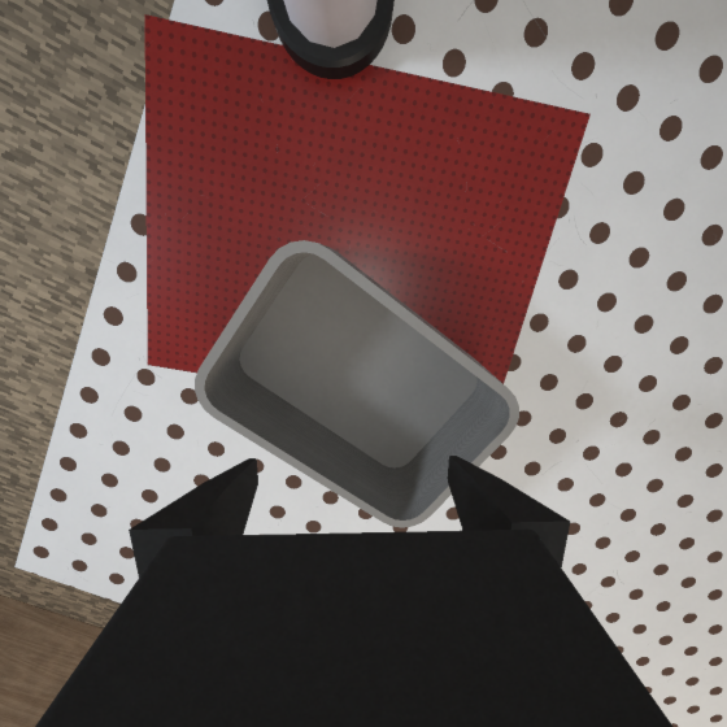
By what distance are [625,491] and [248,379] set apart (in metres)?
0.427

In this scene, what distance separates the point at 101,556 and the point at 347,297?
423mm

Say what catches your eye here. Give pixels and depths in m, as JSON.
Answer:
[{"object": "bin", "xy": [352, 386], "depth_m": 0.337}]

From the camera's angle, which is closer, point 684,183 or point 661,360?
point 684,183

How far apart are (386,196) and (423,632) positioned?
296 mm

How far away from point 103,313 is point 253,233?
163mm

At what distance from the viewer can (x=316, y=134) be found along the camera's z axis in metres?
0.275

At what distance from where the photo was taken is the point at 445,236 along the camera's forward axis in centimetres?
29.9

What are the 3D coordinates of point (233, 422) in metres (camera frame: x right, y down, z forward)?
(-0.101, 0.046, 0.263)

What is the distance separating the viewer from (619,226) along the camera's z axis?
29.8cm

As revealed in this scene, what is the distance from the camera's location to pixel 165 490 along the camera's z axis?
0.375 metres

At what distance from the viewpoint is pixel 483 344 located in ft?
1.077

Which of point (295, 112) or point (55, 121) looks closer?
point (295, 112)

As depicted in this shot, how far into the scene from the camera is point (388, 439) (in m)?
0.355

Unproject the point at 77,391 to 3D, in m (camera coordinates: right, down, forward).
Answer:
(-0.287, 0.028, 0.340)

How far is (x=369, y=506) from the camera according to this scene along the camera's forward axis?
28.7 cm

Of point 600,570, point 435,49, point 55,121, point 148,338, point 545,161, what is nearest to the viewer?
point 435,49

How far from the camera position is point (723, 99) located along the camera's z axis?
270 millimetres
